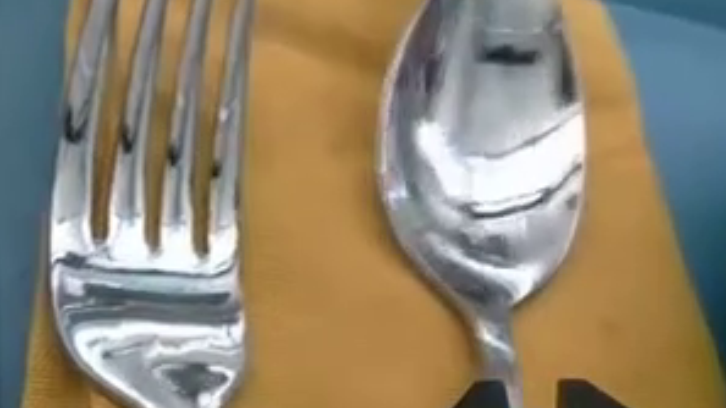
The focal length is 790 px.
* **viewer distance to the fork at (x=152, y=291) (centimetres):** 10.8
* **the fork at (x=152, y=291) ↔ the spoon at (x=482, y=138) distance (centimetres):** 6.2
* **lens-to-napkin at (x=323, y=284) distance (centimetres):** 12.3
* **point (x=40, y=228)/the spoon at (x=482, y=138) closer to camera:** point (x=40, y=228)
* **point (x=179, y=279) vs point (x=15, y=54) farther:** point (x=15, y=54)
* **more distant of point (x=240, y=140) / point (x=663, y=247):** point (x=663, y=247)
